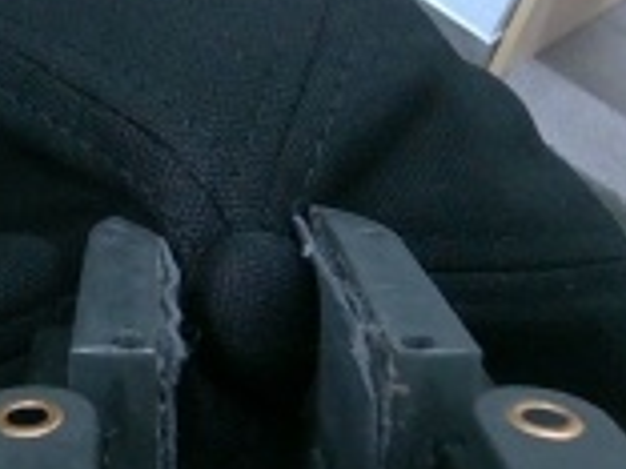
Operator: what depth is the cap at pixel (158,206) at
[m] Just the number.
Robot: 0.107
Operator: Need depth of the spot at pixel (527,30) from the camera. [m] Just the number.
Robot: 1.684
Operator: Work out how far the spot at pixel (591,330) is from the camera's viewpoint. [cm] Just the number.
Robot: 12.7
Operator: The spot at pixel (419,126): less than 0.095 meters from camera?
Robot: No.
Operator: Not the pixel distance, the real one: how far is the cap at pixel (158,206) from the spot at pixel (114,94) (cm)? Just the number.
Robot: 2.0
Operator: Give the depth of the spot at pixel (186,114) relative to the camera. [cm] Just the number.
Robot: 11.5
